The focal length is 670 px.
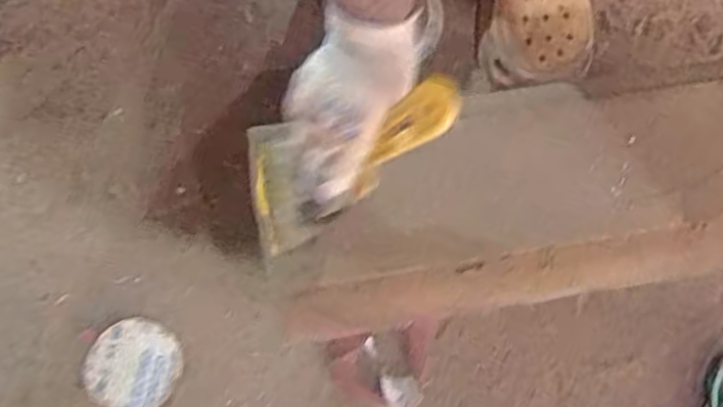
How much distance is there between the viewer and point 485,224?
0.584m

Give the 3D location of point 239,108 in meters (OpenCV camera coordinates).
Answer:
(-0.133, -0.103, 0.720)

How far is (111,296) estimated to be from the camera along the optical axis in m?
0.652

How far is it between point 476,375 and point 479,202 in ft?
0.596

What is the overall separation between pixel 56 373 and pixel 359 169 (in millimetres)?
360

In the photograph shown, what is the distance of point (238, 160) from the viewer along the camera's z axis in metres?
0.705

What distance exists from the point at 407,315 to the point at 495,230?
0.344 ft

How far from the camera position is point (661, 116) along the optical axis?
0.610 m

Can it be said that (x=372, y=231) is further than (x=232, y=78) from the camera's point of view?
No

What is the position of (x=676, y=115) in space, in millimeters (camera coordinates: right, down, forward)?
(280, -80, 611)

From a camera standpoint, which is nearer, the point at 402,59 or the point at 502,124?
the point at 402,59

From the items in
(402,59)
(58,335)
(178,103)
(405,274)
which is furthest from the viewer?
(178,103)

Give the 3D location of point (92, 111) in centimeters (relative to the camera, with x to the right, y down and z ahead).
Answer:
(-29.2, -9.9, 71.0)

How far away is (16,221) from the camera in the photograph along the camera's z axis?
2.165 ft

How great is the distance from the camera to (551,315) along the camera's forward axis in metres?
0.677

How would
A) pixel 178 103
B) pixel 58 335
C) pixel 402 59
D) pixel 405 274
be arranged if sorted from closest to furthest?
pixel 402 59, pixel 405 274, pixel 58 335, pixel 178 103

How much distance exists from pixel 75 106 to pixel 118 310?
9.05 inches

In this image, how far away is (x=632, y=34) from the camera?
76.3 cm

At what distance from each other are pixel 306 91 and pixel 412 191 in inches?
5.58

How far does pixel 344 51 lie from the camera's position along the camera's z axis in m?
0.481

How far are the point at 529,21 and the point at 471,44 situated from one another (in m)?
0.090

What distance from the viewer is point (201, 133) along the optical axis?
0.711 m

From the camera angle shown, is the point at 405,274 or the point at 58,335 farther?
the point at 58,335
